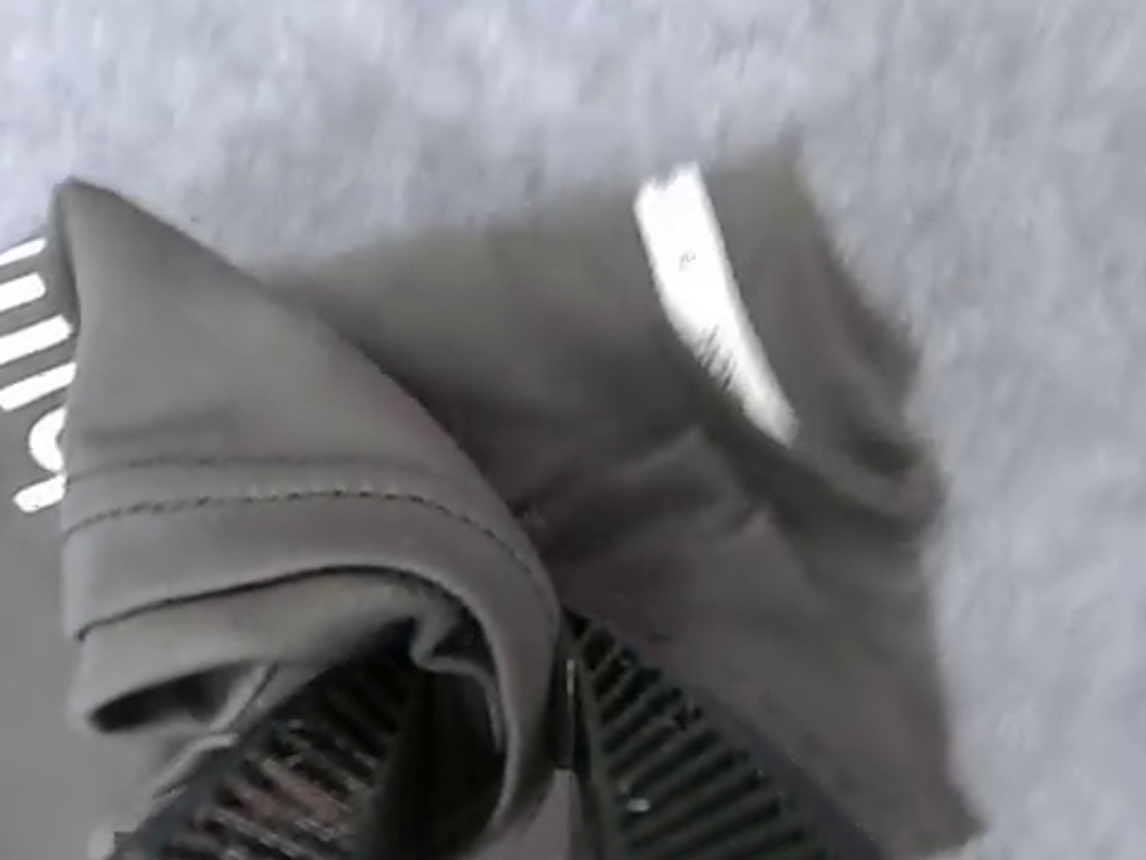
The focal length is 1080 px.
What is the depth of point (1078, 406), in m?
0.213
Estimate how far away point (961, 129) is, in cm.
20.4
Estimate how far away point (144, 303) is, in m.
0.136
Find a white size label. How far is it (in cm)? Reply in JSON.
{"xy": [675, 213], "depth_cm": 19.2}
